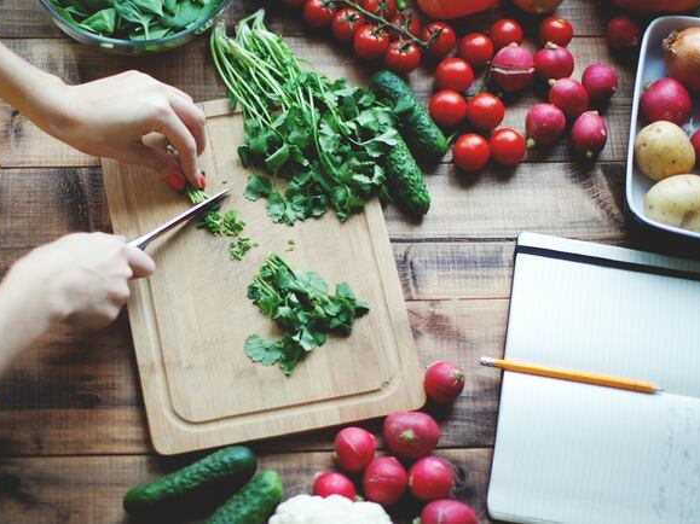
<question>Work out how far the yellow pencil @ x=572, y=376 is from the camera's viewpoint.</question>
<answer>Approx. 1.067 metres</answer>
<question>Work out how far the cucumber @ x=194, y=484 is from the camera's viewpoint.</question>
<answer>Approx. 1.015 metres</answer>
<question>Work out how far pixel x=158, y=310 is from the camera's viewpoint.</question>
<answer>Approx. 1.068 metres</answer>
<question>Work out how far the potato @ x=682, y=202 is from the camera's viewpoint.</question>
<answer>Approx. 1.069 metres</answer>
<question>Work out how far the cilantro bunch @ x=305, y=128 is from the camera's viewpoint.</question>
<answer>Approx. 1.103 metres</answer>
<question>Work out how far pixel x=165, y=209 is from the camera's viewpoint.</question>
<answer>Approx. 1.099 metres</answer>
